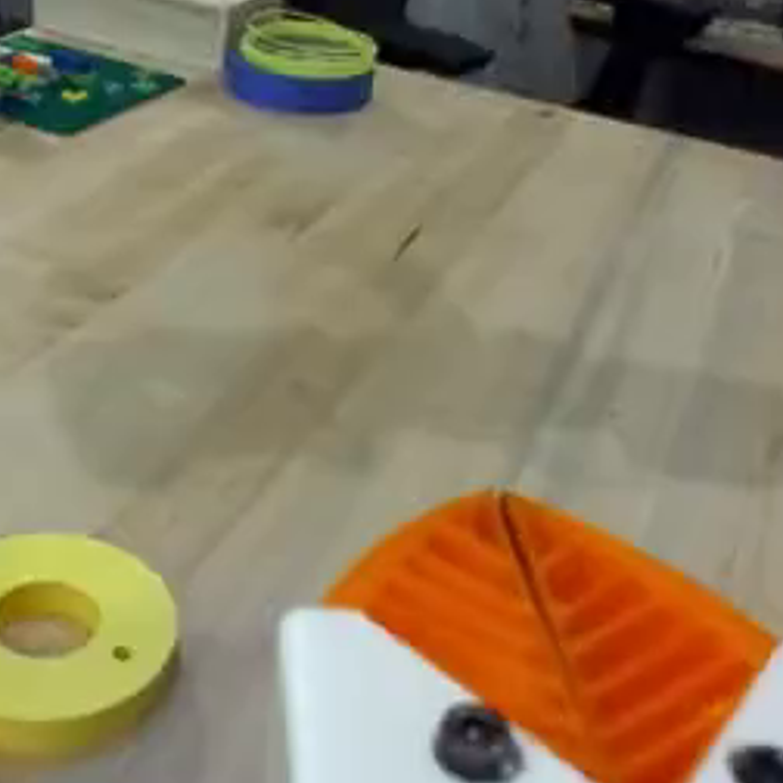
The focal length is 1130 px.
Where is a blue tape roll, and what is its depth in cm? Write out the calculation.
Position in the image: (274, 91)
Edges: (225, 74), (369, 100)
Span in pixels = √((369 - 225)² + (100 - 74)²) = 146 px
Actual span ≈ 11.2 cm
Depth = focal length · actual span / span in pixels = 1130 · 11.2 / 146 = 86.7 cm
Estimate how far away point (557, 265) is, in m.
0.68
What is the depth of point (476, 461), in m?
0.50
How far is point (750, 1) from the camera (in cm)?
175.9
